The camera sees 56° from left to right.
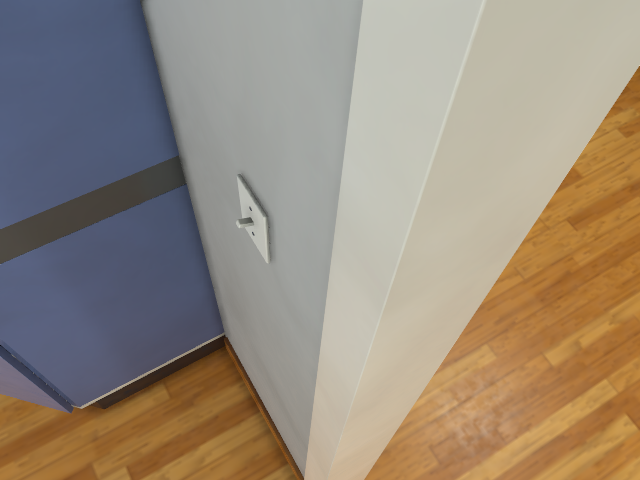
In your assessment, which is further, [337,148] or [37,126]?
[37,126]

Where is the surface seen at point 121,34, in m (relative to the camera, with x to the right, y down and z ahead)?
(-0.272, -0.281, 0.832)

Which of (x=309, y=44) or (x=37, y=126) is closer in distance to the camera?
(x=309, y=44)

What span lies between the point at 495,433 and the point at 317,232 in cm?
149.5

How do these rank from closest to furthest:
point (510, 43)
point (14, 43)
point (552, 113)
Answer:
point (510, 43)
point (552, 113)
point (14, 43)

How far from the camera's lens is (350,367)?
62.0 centimetres

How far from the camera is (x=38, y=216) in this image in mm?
1026

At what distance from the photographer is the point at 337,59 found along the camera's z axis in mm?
373

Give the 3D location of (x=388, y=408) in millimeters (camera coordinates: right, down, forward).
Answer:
(97, 238, 860)

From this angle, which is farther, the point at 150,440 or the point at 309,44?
the point at 150,440

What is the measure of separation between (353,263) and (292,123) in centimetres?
12.6

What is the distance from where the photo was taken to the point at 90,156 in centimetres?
98.0

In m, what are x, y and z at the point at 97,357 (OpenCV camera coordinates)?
(-0.562, 0.297, 1.535)

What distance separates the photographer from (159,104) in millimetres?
971

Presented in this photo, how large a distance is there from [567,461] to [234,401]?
3.305 feet

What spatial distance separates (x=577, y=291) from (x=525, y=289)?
0.590 feet

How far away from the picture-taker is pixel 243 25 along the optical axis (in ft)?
1.630

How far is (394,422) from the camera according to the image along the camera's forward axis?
102.0cm

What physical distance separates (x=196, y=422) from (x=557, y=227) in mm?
1422

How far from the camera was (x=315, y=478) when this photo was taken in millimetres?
1313

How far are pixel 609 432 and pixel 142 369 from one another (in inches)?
55.44

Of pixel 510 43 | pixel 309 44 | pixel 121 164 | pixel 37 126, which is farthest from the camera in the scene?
pixel 121 164

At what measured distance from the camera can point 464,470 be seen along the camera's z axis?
1776 mm
